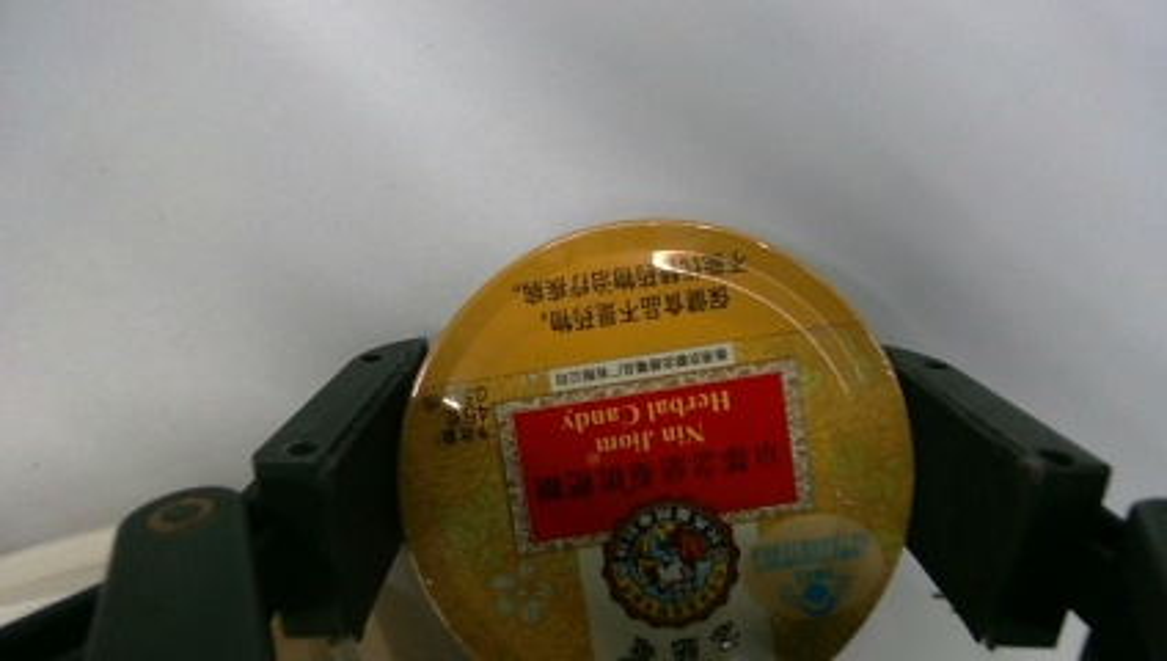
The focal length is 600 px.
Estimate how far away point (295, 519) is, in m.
0.07
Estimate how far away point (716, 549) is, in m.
0.07
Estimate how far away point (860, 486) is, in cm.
7.5
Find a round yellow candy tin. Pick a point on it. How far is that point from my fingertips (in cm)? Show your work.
Where the fingertips would meet: at (629, 365), depth ~ 11.2 cm
Round yellow candy tin: at (659, 442), depth ~ 7.4 cm
Ahead = object depth - fingertip depth = 7.4 - 11.2 = -3.8 cm
Right of the fingertips ~ 0.1 cm
Down from the fingertips ~ 0.7 cm
Total distance = sqrt(ahead**2 + right**2 + down**2) = sqrt((-3.8)**2 + 0.1**2 + 0.7**2) = 3.9 cm
